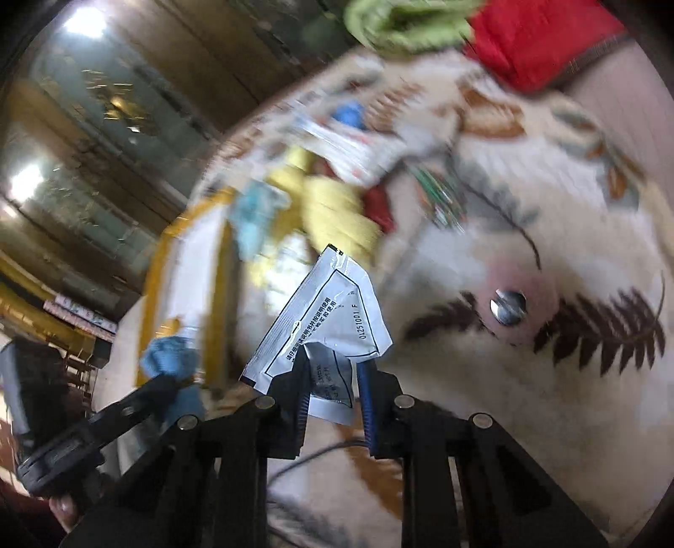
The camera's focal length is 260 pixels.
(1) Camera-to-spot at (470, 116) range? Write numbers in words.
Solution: Twenty-four centimetres.
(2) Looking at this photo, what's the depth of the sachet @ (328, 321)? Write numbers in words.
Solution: Eleven centimetres.
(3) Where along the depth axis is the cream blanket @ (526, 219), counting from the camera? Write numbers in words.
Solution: Sixteen centimetres.
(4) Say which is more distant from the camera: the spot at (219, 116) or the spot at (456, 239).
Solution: The spot at (219, 116).
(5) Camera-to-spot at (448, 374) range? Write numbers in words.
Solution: Fifteen centimetres.
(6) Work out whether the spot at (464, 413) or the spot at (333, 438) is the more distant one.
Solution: The spot at (333, 438).
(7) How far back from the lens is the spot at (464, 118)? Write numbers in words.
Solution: Twenty-four centimetres.
